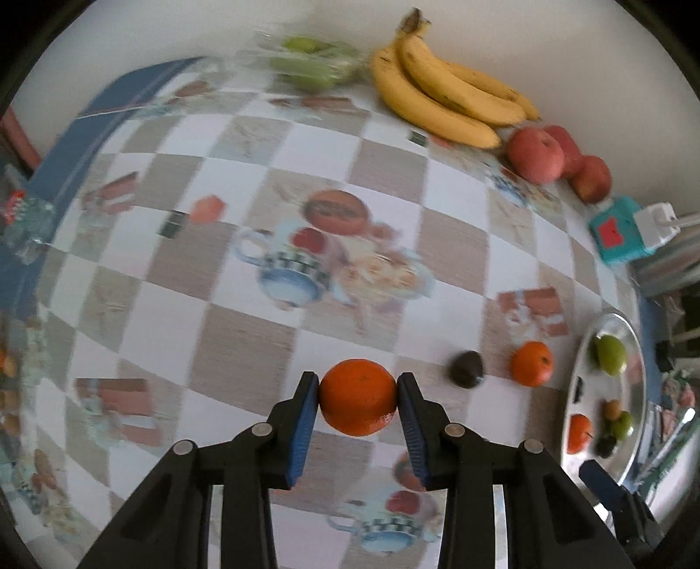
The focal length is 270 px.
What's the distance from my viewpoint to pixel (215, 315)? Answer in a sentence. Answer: Pixel (215, 315) sits 6.5 in from the camera.
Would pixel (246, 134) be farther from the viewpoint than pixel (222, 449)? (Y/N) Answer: Y
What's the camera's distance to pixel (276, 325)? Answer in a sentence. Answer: The camera is separated from pixel (276, 325) by 6.7 in.
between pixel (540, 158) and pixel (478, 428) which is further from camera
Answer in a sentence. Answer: Checking pixel (540, 158) against pixel (478, 428), the farther from the camera turns out to be pixel (540, 158).
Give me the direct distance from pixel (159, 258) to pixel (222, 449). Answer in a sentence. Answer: The distance of pixel (159, 258) from pixel (222, 449) is about 6.6 in.
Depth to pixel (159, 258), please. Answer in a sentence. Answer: The range from the camera to pixel (159, 258) is 6.5 in.
